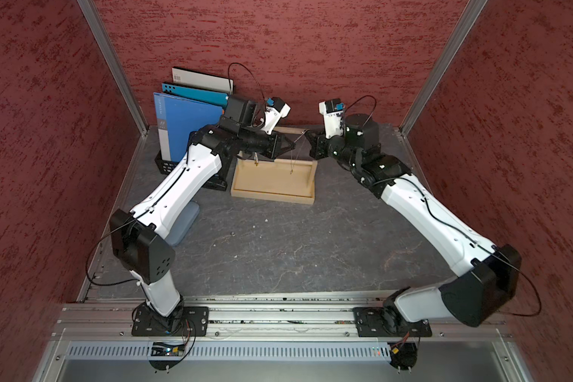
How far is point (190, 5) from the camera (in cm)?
85.6
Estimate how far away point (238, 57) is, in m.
0.998
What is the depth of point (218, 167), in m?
0.556
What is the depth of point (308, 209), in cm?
98.2
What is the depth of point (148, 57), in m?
1.002
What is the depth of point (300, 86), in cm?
109.8
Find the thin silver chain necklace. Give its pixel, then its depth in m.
(292, 162), 0.934 m
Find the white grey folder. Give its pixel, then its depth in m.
(191, 78), 1.008 m
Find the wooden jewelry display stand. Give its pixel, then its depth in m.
(292, 181), 1.045 m
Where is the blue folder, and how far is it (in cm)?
(175, 115), 90.1 cm
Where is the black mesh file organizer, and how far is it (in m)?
(217, 182), 1.025 m
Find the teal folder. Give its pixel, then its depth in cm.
(219, 98), 93.4 cm
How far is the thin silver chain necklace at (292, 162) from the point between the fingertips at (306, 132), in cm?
19.3
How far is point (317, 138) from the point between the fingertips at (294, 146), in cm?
9.5
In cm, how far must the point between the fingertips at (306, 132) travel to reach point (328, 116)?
11.0
